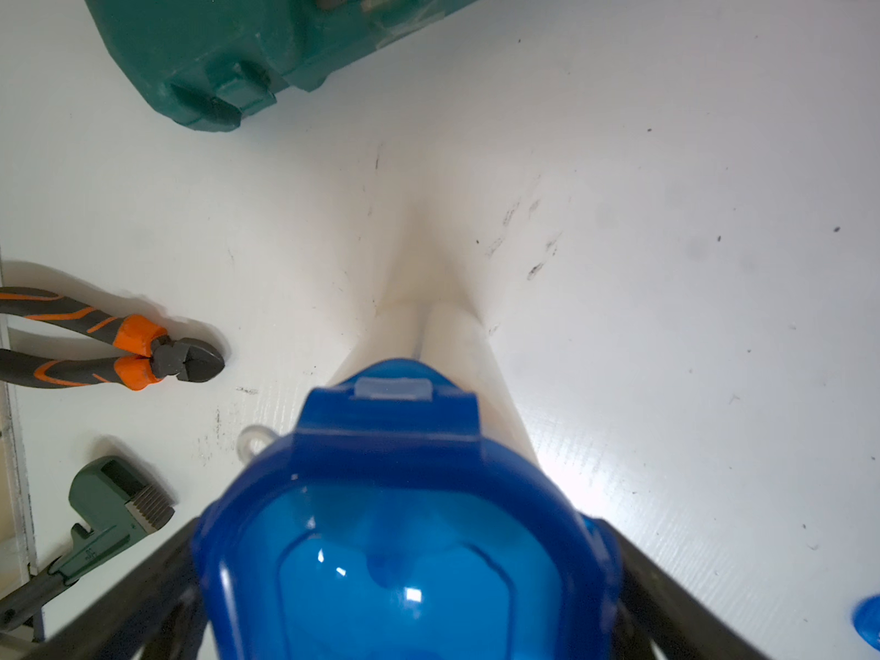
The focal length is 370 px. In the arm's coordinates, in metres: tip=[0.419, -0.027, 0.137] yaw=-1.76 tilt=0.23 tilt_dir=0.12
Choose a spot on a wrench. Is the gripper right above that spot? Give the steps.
Wrench: pixel (113, 496)
Spot straight below the gripper: (413, 365)
Offset right in the image: about -0.197 m
Offset up in the image: about -0.088 m
Image right, in the arm's axes = (cos(yaw), sin(yaw)) = (cos(-1.76), sin(-1.76)) = (-0.188, -0.982)
Image up, in the arm's axes = (-sin(yaw), cos(yaw)) = (0.982, -0.188)
Move = offset right * image right + offset up * image up = -0.197 * (-0.188, -0.982) + (-0.088) * (0.982, -0.188) = (-0.049, 0.210) m
Goal = tip + move = (0.419, -0.027) + (-0.049, 0.210) = (0.370, 0.183) m
Length of the move = sqrt((-0.049)^2 + 0.210^2) = 0.216 m
Lined up (within 0.02 m)? 0.216 >= 0.02, so no
